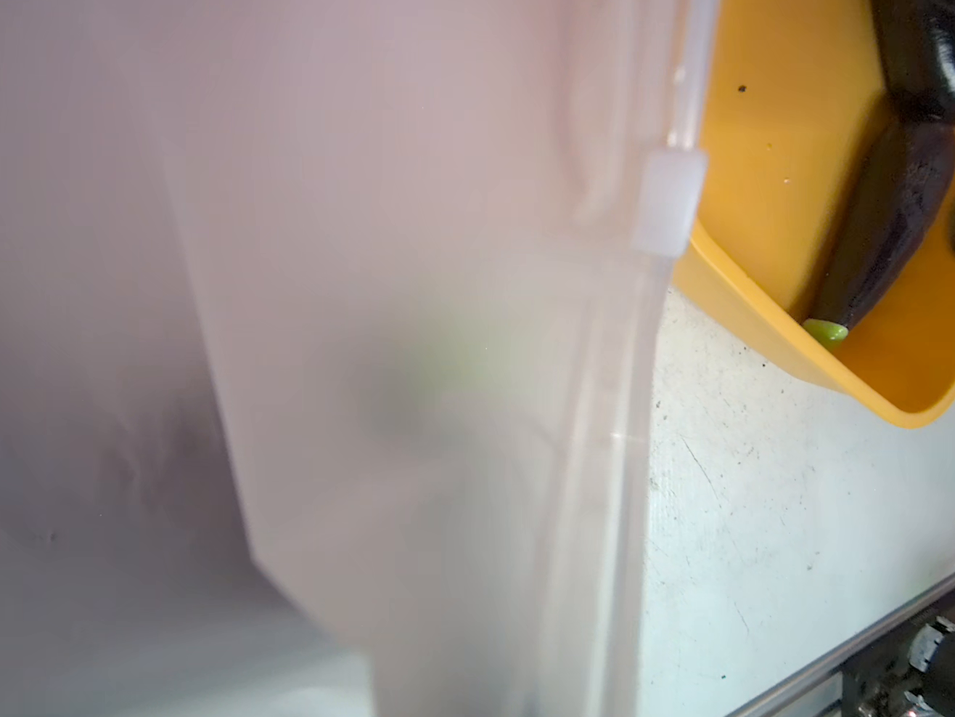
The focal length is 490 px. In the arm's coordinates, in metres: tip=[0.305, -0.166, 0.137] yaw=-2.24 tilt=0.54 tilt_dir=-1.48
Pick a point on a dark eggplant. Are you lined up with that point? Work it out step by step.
Dark eggplant: at (907, 171)
Going straight down, the gripper lands at: (354, 430)
Offset right in the image ≈ 0.309 m
Offset up in the image ≈ 0.113 m
Image right, in the arm's axes = (cos(yaw), sin(yaw)) = (cos(-2.24), sin(-2.24)) = (-0.620, -0.784)
Image up, in the arm's axes = (-sin(yaw), cos(yaw)) = (0.784, -0.620)
Move = offset right · image right + offset up · image up = 0.309 · (-0.620, -0.784) + 0.113 · (0.784, -0.620) = (-0.103, -0.312) m
New position = tip + move = (0.305, -0.166) + (-0.103, -0.312) = (0.202, -0.478) m
Distance to move = √((-0.103)² + (-0.312)²) = 0.329 m
Lined up (within 0.02 m)? 0.329 ≥ 0.02, so no
